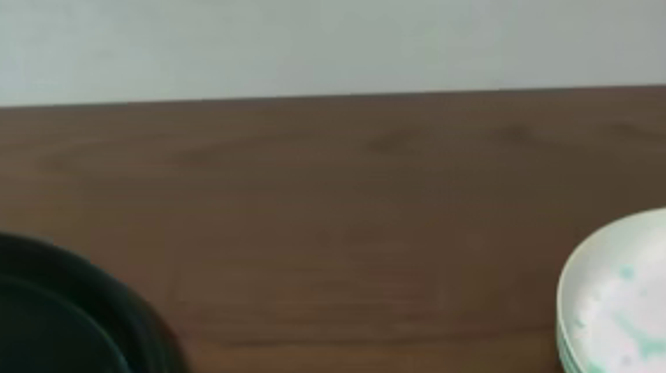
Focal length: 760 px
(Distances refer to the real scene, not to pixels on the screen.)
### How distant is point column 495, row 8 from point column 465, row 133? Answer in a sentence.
As the crow flies, point column 465, row 133 to point column 495, row 8 is 0.105 metres.

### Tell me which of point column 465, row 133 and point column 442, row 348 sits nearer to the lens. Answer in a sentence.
Point column 465, row 133 and point column 442, row 348 differ in depth, and the closer of them is point column 442, row 348.

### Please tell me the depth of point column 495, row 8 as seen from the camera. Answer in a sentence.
Along the camera's viewing axis, point column 495, row 8 is 0.579 metres out.

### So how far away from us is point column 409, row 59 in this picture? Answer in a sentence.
The camera sees point column 409, row 59 at a depth of 0.600 metres.

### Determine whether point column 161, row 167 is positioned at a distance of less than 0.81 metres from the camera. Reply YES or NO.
YES

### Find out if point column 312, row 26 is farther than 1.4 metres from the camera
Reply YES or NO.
NO

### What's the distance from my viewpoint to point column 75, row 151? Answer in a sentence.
Along the camera's viewing axis, point column 75, row 151 is 0.547 metres out.

